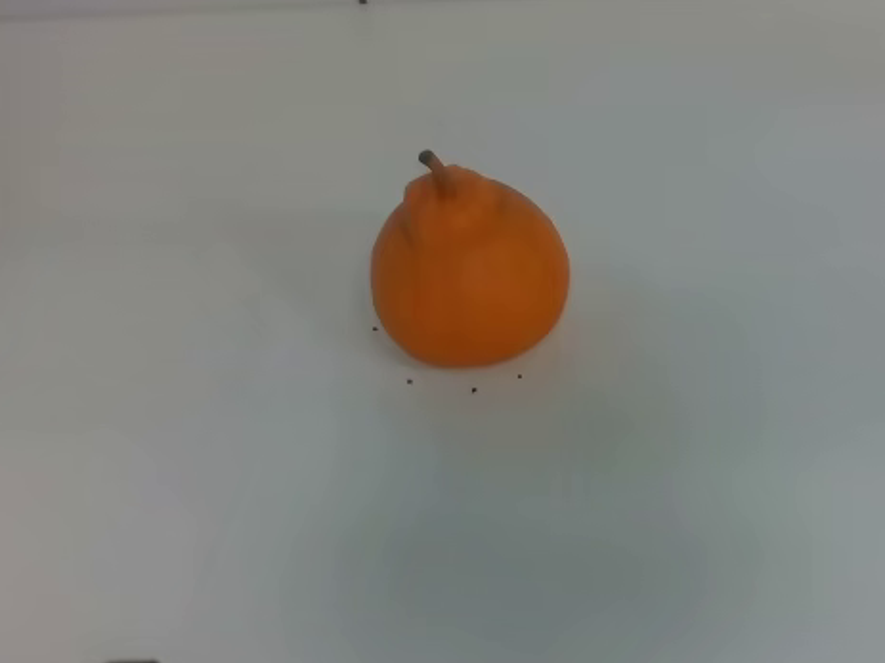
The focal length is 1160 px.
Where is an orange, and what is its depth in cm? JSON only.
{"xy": [471, 276], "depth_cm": 46.4}
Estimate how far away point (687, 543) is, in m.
0.451
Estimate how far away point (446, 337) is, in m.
0.480
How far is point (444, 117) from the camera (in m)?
0.653
